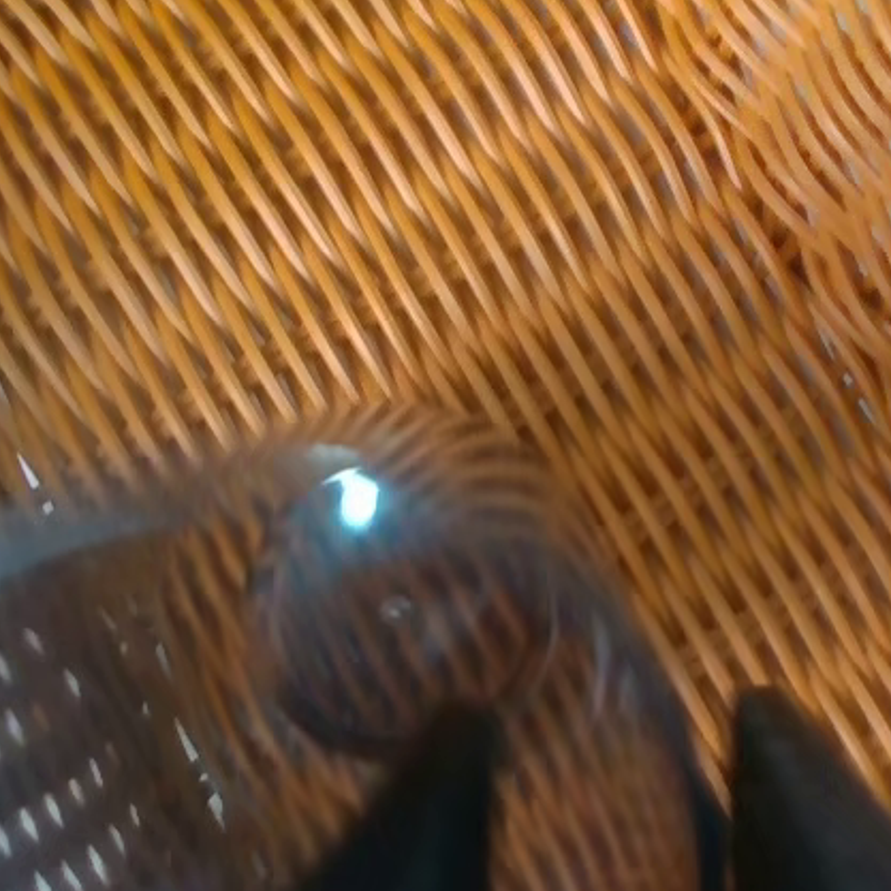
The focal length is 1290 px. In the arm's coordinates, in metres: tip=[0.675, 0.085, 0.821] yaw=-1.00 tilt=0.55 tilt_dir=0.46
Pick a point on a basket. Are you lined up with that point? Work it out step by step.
Basket: at (810, 221)
Going straight down, the gripper lands at: (549, 698)
Offset right in the image ≈ 0.041 m
Offset up in the image ≈ 0.073 m
Image right, in the arm's axes = (cos(yaw), sin(yaw)) = (cos(-1.00), sin(-1.00)) = (0.540, -0.841)
Image up, in the arm's axes = (-sin(yaw), cos(yaw)) = (0.841, 0.540)
Move = offset right * image right + offset up * image up = 0.041 * (0.540, -0.841) + 0.073 * (0.841, 0.540) = (0.084, 0.005) m
New position = tip + move = (0.675, 0.085) + (0.084, 0.005) = (0.759, 0.090) m
Distance to move = sqrt(0.084^2 + 0.005^2) = 0.084 m
Lined up (within 0.02 m)? 0.084 >= 0.02, so no
